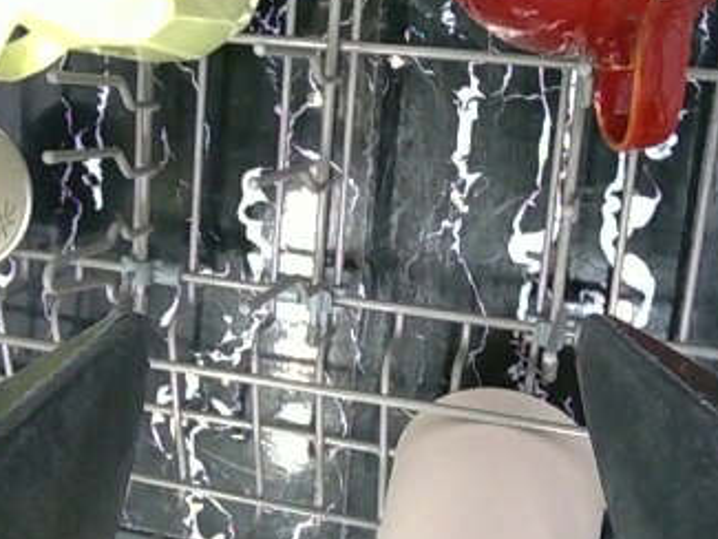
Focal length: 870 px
lens-to-point at column 321, row 38 distance (millimetres) = 392
the point at column 286, row 47 camera distance (millimetres) = 364
viewer distance to the point at column 1, row 107 (millimetres) = 444
lens-to-point at column 482, row 206 distance (millimetres) = 388
the point at column 495, row 480 z-depth (millimetres) = 301
point-to-point distance the point at column 107, row 180–the point at column 495, row 480 (millimetres) = 250
